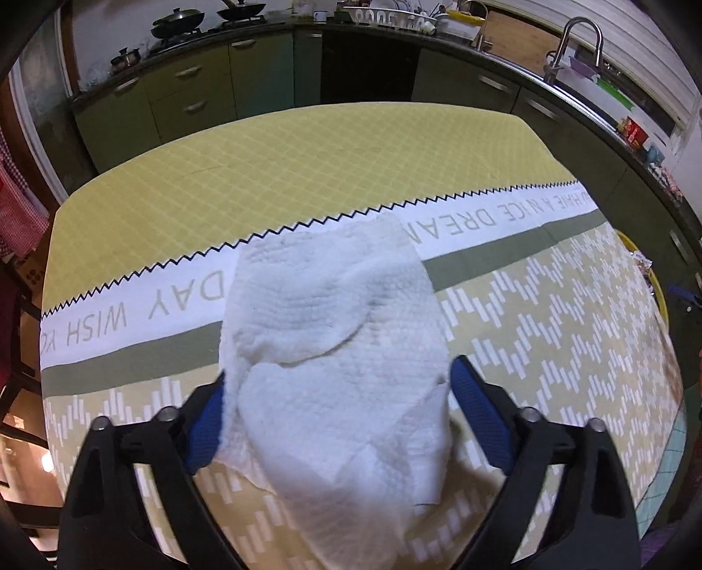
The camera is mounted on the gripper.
As for the surface at 354,86 and the surface at 277,357, the farther away is the surface at 354,86.
As the crow flies, the crumpled white paper towel @ 334,350 to the surface at 308,390 is two centimetres.
The picture puts the crumpled white paper towel @ 334,350 at a depth of thirteen centimetres.
The surface at 458,506 sits nine centimetres from the camera.
The straight-line distance between the surface at 277,357 and the surface at 354,86 is one hundred thirty-five centimetres.
